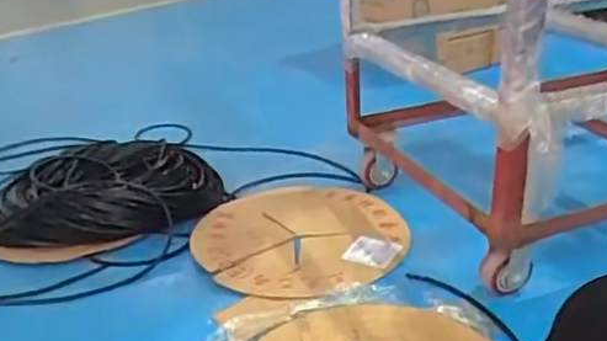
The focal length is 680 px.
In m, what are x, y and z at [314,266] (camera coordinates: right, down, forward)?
(0.022, 0.195, 1.368)

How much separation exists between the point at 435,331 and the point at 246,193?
67.9 cm

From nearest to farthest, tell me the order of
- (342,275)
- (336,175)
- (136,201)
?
(342,275) → (136,201) → (336,175)

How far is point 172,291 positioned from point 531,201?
689mm

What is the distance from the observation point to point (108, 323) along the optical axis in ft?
4.100

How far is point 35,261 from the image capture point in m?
1.464

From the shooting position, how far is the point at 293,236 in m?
1.478

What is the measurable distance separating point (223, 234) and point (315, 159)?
43.9 centimetres

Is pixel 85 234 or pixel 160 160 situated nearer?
pixel 85 234

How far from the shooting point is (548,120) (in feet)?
3.407

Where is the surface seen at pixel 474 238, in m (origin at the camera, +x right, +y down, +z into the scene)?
(0.353, 0.141, 1.396)

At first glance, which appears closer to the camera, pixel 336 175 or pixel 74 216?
pixel 74 216

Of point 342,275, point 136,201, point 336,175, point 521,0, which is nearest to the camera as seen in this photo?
point 521,0

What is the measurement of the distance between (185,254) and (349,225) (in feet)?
1.191

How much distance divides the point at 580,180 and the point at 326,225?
0.567 metres

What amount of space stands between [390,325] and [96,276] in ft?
2.014

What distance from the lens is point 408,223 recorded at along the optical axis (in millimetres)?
1524

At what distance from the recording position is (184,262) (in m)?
1.393

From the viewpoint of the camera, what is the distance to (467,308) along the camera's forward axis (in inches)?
48.07

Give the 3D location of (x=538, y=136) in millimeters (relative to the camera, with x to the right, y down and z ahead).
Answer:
(359, -51, 1044)

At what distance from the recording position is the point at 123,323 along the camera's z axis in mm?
1248

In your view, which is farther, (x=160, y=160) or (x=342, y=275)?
(x=160, y=160)

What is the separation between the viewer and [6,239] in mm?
1460
